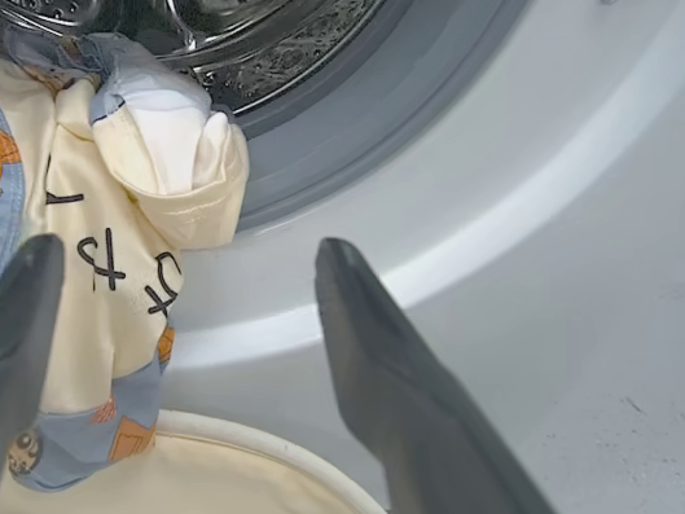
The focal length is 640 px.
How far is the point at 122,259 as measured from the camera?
26.1 cm

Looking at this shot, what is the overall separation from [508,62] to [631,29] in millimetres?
48

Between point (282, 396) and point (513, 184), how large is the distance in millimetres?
183

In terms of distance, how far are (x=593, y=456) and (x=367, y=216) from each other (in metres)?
0.463

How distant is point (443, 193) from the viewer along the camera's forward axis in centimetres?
32.3

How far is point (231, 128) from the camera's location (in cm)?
28.0

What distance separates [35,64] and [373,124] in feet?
0.637

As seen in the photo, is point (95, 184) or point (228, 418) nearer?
point (95, 184)

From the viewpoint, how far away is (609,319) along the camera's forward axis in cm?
40.2

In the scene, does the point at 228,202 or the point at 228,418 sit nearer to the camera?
the point at 228,202

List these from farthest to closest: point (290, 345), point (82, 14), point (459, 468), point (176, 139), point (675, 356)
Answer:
point (675, 356)
point (82, 14)
point (290, 345)
point (176, 139)
point (459, 468)

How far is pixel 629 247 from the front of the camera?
356 mm

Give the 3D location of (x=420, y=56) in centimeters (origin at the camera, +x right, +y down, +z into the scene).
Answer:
(3.2, -8.2, 26.6)

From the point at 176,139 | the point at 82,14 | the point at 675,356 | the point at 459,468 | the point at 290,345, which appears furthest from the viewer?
the point at 675,356

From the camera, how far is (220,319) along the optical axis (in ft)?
1.179

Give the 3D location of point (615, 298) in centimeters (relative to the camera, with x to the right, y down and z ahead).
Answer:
(14.8, 2.1, 38.9)

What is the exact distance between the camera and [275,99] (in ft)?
1.109

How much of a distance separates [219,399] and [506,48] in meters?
0.250

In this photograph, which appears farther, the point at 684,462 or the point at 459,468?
the point at 684,462

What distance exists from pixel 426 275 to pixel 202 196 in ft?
0.447

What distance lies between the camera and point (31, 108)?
29.3 centimetres

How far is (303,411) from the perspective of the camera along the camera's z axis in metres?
0.414

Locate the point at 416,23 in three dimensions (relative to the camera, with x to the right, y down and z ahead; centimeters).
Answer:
(3.2, -9.8, 27.1)
